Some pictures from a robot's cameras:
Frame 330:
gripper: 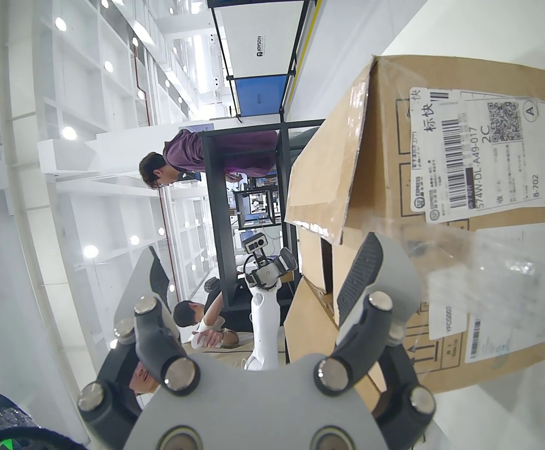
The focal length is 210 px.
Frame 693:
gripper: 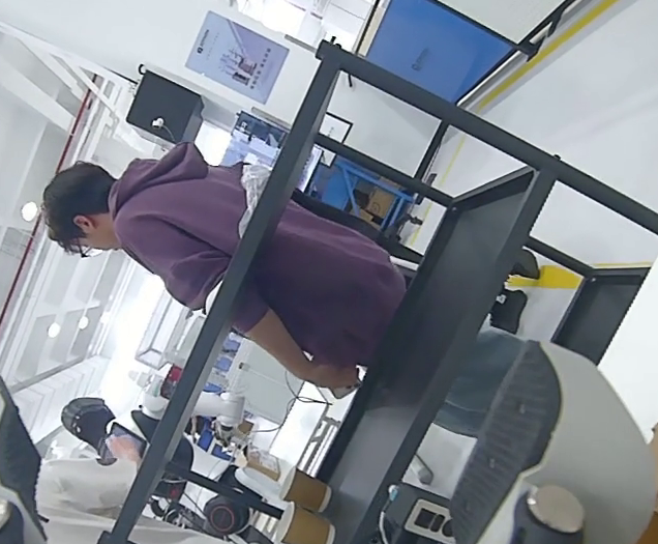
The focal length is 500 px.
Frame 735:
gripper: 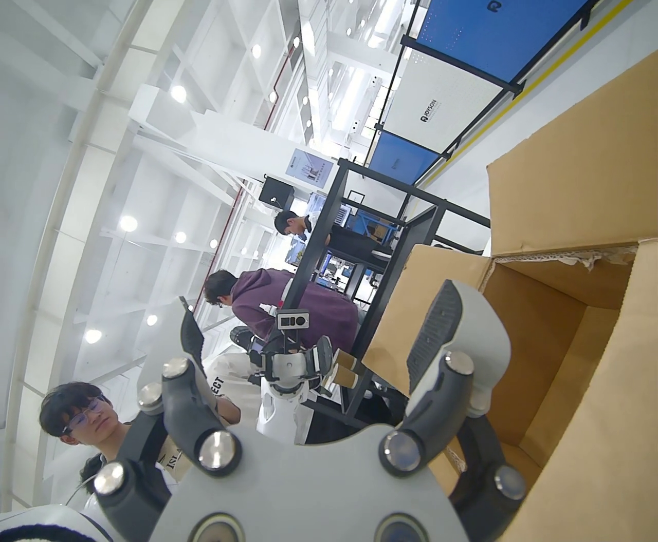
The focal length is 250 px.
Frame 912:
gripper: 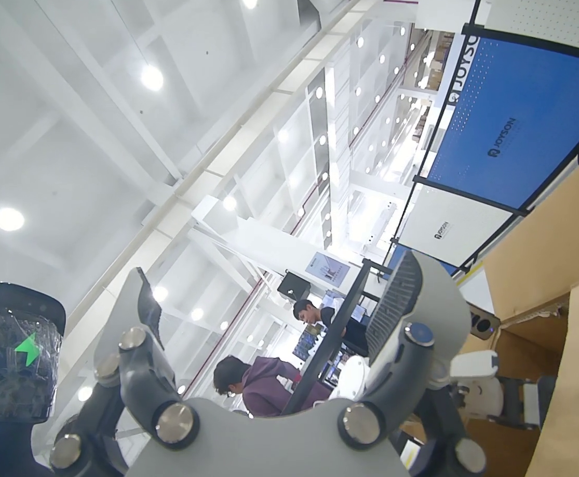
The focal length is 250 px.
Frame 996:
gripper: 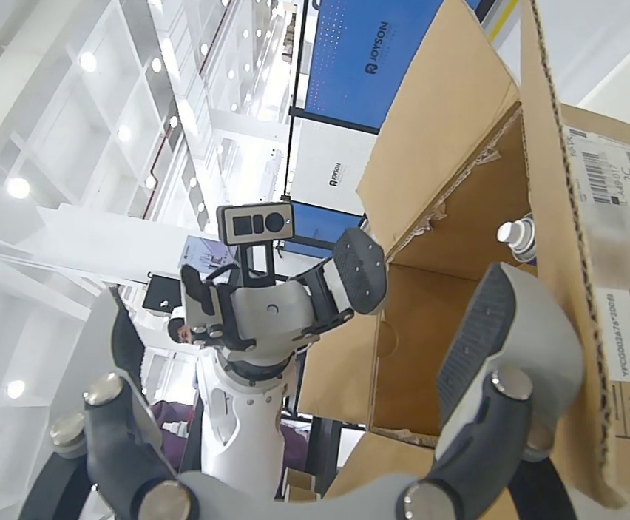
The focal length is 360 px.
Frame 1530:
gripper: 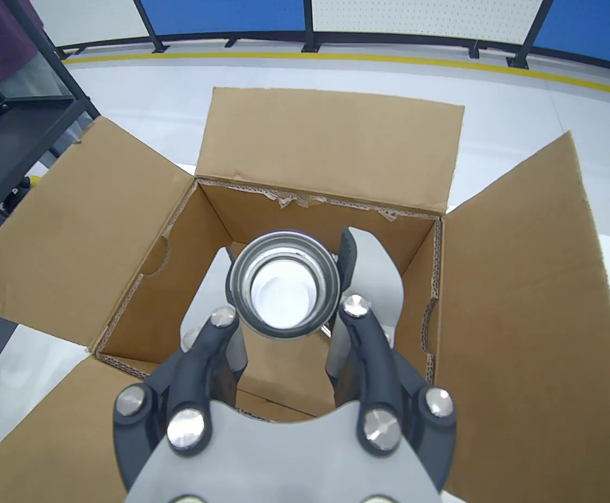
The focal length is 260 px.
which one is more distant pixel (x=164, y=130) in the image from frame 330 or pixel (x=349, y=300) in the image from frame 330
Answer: pixel (x=164, y=130) in the image from frame 330
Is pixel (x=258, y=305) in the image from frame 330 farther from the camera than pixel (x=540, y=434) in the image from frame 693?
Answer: yes
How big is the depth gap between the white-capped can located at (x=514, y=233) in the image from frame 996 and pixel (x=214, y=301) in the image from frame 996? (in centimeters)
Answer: 7.0 cm
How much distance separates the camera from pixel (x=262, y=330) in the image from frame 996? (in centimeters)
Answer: 24.5 cm
